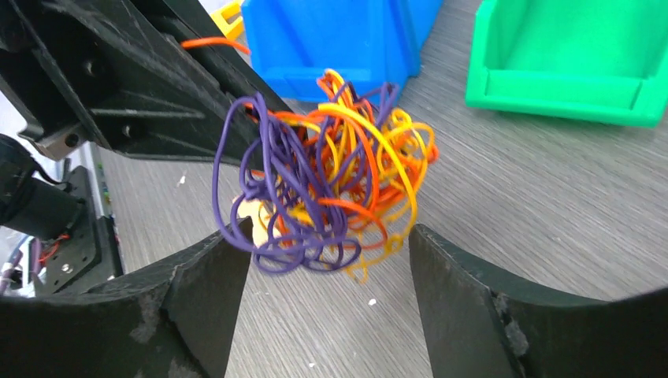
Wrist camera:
Operator: Figure out the distance from the fingertips to the blue bin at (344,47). No need to be exact.
Robot: 13 inches.
